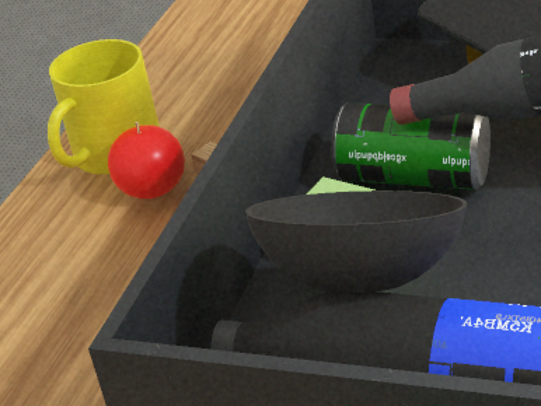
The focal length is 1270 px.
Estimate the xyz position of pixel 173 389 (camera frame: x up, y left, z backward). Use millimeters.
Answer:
(-113, 58, -777)

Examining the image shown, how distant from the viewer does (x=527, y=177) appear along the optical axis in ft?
3.439

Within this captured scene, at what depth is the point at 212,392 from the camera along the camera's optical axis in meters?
0.767

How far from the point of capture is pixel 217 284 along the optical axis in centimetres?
93.4

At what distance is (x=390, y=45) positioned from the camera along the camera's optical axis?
4.138 ft

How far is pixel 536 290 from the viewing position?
932 mm

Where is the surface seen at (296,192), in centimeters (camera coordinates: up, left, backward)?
(0.9, -2.2, -108.1)

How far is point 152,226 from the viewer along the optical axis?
1078 millimetres

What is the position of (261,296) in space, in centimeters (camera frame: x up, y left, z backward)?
(-7.1, 0.7, -97.7)

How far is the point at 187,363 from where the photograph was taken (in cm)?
75.8

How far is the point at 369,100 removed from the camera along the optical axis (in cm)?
118.4

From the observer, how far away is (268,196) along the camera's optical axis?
102.0 centimetres
